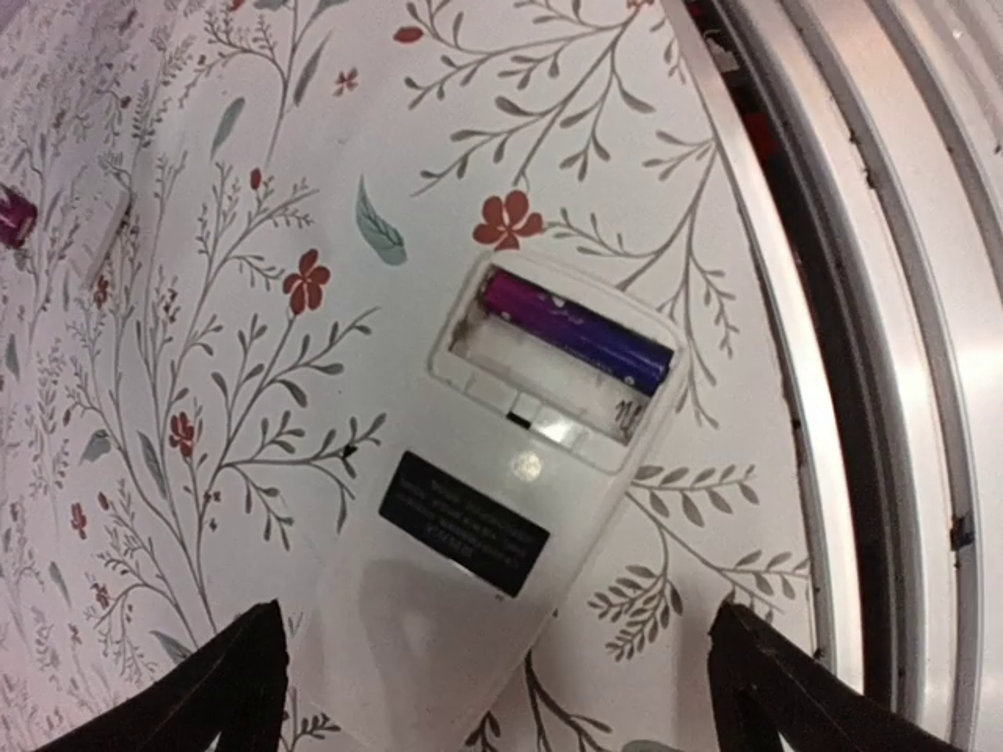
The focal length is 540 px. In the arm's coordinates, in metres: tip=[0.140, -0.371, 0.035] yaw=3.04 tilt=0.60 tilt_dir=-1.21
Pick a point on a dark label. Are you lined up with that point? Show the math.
Dark label: pixel (463, 522)
Spot straight below the gripper: (517, 615)
Offset right in the picture ≈ -0.012 m
Offset up in the picture ≈ 0.020 m
Picture right, in the arm's axes = (cos(yaw), sin(yaw)) = (cos(3.04), sin(3.04)) = (-0.995, 0.101)
Picture up, in the arm's axes = (-sin(yaw), cos(yaw)) = (-0.101, -0.995)
Move = offset right * picture right + offset up * picture up = -0.012 * (-0.995, 0.101) + 0.020 * (-0.101, -0.995) = (0.010, -0.021) m
Goal = tip + move = (0.140, -0.371) + (0.010, -0.021) = (0.150, -0.392) m
Distance to move = sqrt(0.010^2 + (-0.021)^2) = 0.023 m
Lined up (within 0.02 m)? 0.023 >= 0.02, so no
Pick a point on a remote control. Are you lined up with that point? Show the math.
Remote control: pixel (517, 455)
Spot straight below the gripper: (517, 615)
Offset right in the picture ≈ -0.001 m
Offset up in the picture ≈ 0.035 m
Picture right, in the arm's axes = (cos(yaw), sin(yaw)) = (cos(3.04), sin(3.04)) = (-0.995, 0.101)
Picture up, in the arm's axes = (-sin(yaw), cos(yaw)) = (-0.101, -0.995)
Move = offset right * picture right + offset up * picture up = -0.001 * (-0.995, 0.101) + 0.035 * (-0.101, -0.995) = (-0.003, -0.035) m
Goal = tip + move = (0.140, -0.371) + (-0.003, -0.035) = (0.137, -0.406) m
Distance to move = sqrt((-0.003)^2 + (-0.035)^2) = 0.035 m
Lined up (within 0.02 m)? 0.035 >= 0.02, so no
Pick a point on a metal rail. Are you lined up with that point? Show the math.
Metal rail: pixel (878, 392)
Spot straight below the gripper: (517, 615)
Offset right in the picture ≈ 0.084 m
Offset up in the picture ≈ 0.047 m
Picture right, in the arm's axes = (cos(yaw), sin(yaw)) = (cos(3.04), sin(3.04)) = (-0.995, 0.101)
Picture up, in the arm's axes = (-sin(yaw), cos(yaw)) = (-0.101, -0.995)
Move = offset right * picture right + offset up * picture up = 0.084 * (-0.995, 0.101) + 0.047 * (-0.101, -0.995) = (-0.088, -0.038) m
Goal = tip + move = (0.140, -0.371) + (-0.088, -0.038) = (0.052, -0.409) m
Distance to move = sqrt((-0.088)^2 + (-0.038)^2) = 0.096 m
Lined up (within 0.02 m)? 0.096 >= 0.02, so no
